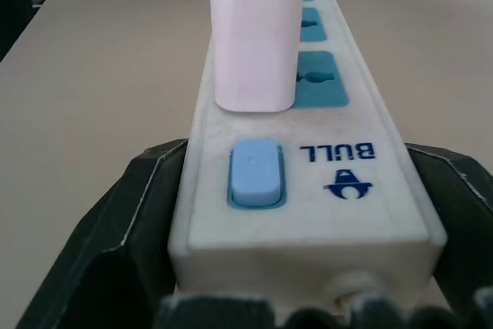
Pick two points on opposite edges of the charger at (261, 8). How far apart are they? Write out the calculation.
True size ≈ 2.1 cm
Edge pixels: (210, 7), (302, 10)
Apparent size = sqrt((302 - 210)^2 + (10 - 7)^2) = 92 px
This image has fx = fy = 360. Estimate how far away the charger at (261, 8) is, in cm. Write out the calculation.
Distance = focal length * true size / apparent size = 360 * 2.1 / 92 = 8.2 cm
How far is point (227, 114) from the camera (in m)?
0.094
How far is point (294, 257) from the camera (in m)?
0.068
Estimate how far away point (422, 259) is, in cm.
6.9
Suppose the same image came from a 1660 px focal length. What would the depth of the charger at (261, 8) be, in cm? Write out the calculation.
Distance = focal length * true size / apparent size = 1660 * 2.1 / 92 = 37.9 cm
